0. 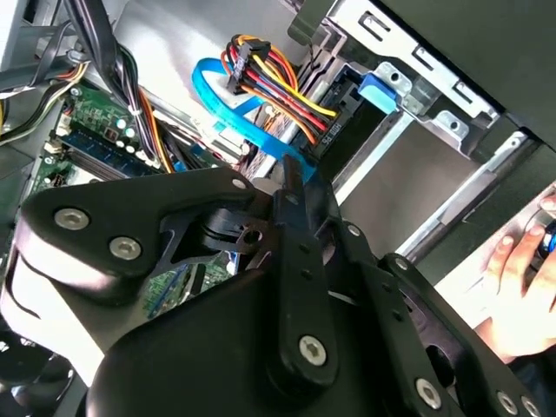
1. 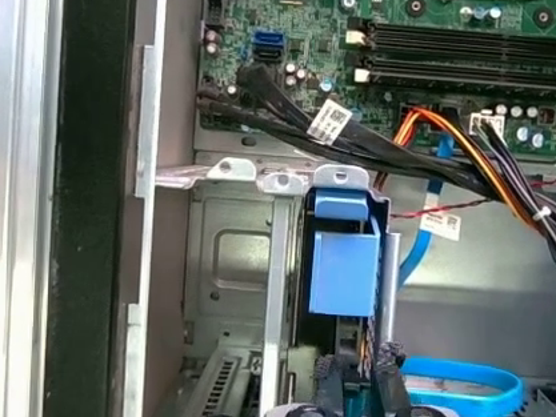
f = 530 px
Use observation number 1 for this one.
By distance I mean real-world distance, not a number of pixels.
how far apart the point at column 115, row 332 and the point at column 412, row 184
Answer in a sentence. The distance from the point at column 115, row 332 to the point at column 412, row 184 is 6.5 inches.
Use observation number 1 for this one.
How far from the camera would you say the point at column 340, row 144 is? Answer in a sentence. The distance between the lens and the point at column 340, row 144 is 9.4 inches.
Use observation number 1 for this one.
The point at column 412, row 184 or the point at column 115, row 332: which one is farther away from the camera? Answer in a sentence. Between the point at column 412, row 184 and the point at column 115, row 332, the more distant from the lens is the point at column 412, row 184.
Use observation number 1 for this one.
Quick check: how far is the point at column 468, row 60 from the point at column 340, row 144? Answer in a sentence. The distance from the point at column 468, row 60 to the point at column 340, row 144 is 4.2 inches.
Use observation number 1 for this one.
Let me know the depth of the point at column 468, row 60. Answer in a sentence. The point at column 468, row 60 sits 11.2 inches from the camera.
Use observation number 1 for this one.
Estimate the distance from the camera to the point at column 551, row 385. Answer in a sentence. The distance between the lens and the point at column 551, row 385 is 12.7 inches.
